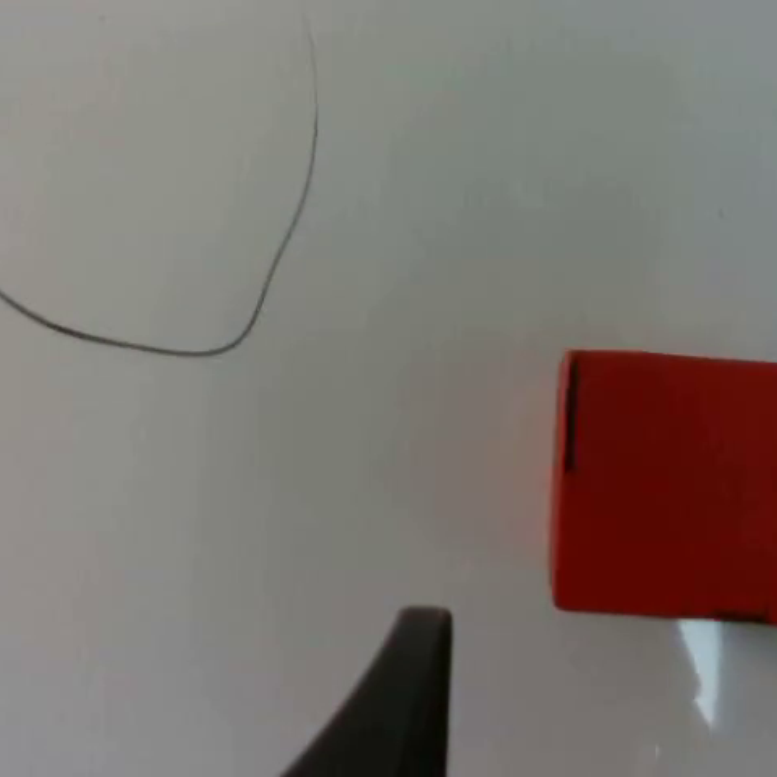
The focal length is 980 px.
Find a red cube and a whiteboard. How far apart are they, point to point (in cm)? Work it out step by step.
Red cube: at (692, 488), depth ≈ 18.7 cm
Whiteboard: at (455, 193), depth ≈ 24.7 cm
Gap in the image plane ≈ 8.4 cm
Depth gap = 24.7 - 18.7 = 6.0 cm
Straight-line distance = √(gap in the image plane² + depth gap²) = √(8.4² + 6.0²) = 10.3 cm
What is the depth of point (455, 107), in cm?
24.9
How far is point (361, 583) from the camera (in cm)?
24.4
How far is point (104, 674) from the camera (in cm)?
24.7
